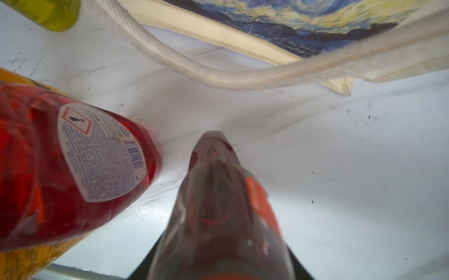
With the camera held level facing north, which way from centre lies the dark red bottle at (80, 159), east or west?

west

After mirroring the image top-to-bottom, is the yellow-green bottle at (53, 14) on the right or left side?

left

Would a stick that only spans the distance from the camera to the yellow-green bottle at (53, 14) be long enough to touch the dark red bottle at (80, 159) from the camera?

yes

